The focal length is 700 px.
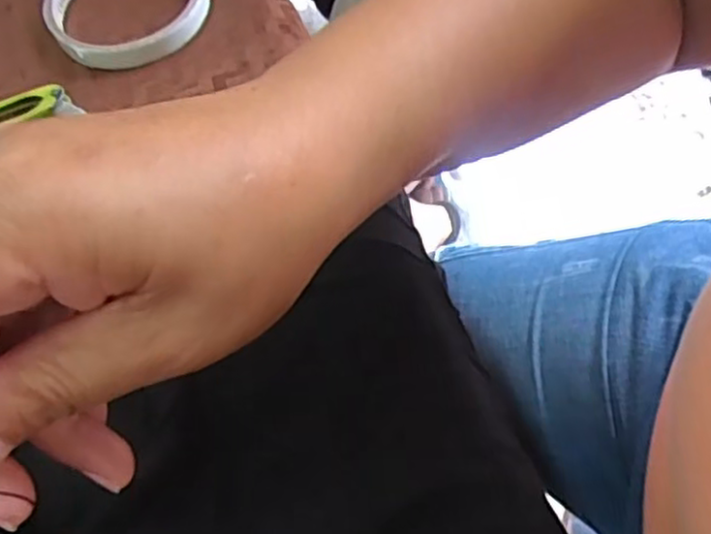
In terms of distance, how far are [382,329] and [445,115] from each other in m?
0.118

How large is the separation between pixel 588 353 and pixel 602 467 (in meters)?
0.067

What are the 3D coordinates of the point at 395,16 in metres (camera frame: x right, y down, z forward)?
(0.011, -0.069, 0.193)

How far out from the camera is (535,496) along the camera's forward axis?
251mm

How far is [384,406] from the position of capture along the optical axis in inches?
10.57

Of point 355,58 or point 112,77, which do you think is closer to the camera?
point 355,58

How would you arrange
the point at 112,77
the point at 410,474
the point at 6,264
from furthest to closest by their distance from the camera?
the point at 112,77 → the point at 410,474 → the point at 6,264

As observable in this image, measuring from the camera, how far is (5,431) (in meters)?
0.149

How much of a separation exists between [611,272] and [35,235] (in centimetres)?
38.0

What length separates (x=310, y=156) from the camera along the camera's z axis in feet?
0.526

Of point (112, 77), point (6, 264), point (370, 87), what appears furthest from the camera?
point (112, 77)

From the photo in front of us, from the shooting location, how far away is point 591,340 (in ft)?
1.379

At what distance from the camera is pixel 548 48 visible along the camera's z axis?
0.221 meters

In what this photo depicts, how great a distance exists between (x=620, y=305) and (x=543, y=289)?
0.053 meters

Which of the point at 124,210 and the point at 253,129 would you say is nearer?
the point at 124,210

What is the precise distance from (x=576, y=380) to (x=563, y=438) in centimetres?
3.7

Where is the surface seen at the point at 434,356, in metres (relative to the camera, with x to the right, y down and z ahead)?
(0.032, 0.036, 0.282)

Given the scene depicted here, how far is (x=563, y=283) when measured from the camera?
0.453 meters

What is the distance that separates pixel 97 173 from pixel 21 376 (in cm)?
4.8

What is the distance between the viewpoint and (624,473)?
1.276 feet

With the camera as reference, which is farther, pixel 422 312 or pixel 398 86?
pixel 422 312

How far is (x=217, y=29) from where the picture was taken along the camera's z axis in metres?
0.369

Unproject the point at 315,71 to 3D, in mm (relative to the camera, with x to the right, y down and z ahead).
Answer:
(-10, -50, 180)
